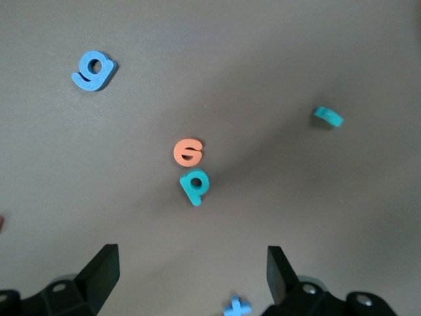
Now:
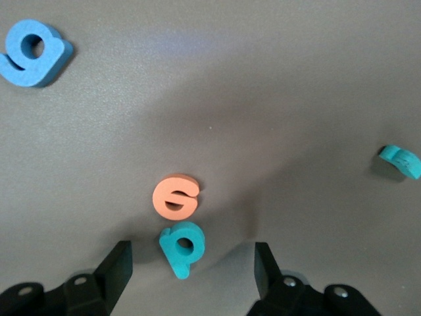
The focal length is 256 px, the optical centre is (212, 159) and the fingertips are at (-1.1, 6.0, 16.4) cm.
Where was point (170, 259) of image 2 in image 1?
[187, 193]
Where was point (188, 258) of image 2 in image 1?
[199, 191]
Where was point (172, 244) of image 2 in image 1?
[188, 182]
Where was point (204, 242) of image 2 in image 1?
[208, 180]
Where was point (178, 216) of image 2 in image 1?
[190, 163]
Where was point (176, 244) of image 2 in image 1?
[190, 183]
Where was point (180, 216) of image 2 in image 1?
[191, 163]
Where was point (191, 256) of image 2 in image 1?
[201, 189]
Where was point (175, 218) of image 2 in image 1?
[189, 165]
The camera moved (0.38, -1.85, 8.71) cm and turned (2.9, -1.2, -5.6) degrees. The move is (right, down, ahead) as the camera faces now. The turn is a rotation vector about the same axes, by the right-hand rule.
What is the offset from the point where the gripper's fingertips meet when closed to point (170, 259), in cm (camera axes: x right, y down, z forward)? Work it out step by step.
Same point in image 1: (187, 193)
Lens distortion: small
Corrected for the turn = (187, 193) rotated by (-2.9, 1.2, 5.6) degrees = (188, 204)
Disparity in y = 204 - 259 = -55 px
Pixels from centre = 204 - 159 = 45 px
Depth = (focal length * move down - pixels from centre * move ahead) / disparity = (256 * (-1.85) - 45 * 8.71) / (-55) = (-473.6 - 391.95) / (-55) = -865.55 / (-55) = 15.7 cm
Right of the camera = (x - centre x) * depth / focal length = (170 - 212) * 15.7 / 256 = -2.6 cm
Down from the camera = (y - centre y) * depth / focal length = (259 - 159) * 15.7 / 256 = 6.1 cm
Offset = (right, down, depth) - fingertips = (-2.6, 6.1, 15.7) - (-1.1, 6.0, 16.4) = (-1.5, 0.1, -0.7) cm
Between the fingers? yes
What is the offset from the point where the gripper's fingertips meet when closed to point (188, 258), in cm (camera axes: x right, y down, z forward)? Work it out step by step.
Same point in image 1: (199, 191)
Lens distortion: small
Corrected for the turn = (199, 191) rotated by (-2.9, 1.2, 5.6) degrees = (201, 203)
Disparity in y = 203 - 258 = -55 px
Pixels from centre = 203 - 159 = 44 px
Depth = (focal length * move down - pixels from centre * move ahead) / disparity = (256 * (-1.85) - 44 * 8.71) / (-55) = (-473.6 - 383.24) / (-55) = -856.84 / (-55) = 15.6 cm
Right of the camera = (x - centre x) * depth / focal length = (188 - 212) * 15.6 / 256 = -1.5 cm
Down from the camera = (y - centre y) * depth / focal length = (258 - 159) * 15.6 / 256 = 6.0 cm
Offset = (right, down, depth) - fingertips = (-1.5, 6.0, 15.6) - (-1.1, 6.0, 16.4) = (-0.4, 0.0, -0.8) cm
Between the fingers? yes
